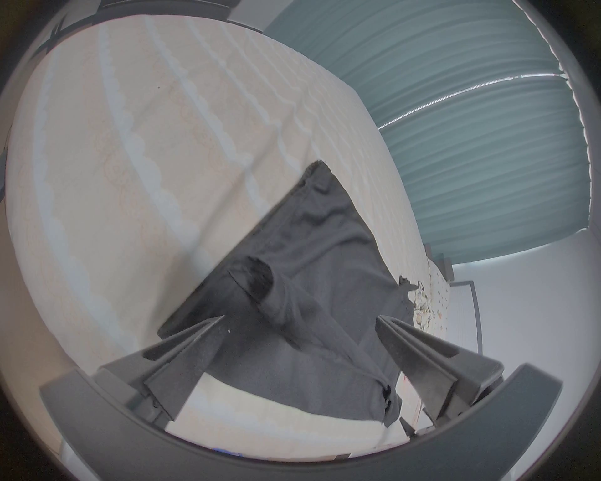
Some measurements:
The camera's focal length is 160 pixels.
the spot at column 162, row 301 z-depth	0.082 metres
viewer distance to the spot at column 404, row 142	1.143 metres
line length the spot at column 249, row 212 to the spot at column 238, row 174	0.038 metres
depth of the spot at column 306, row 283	0.171 metres
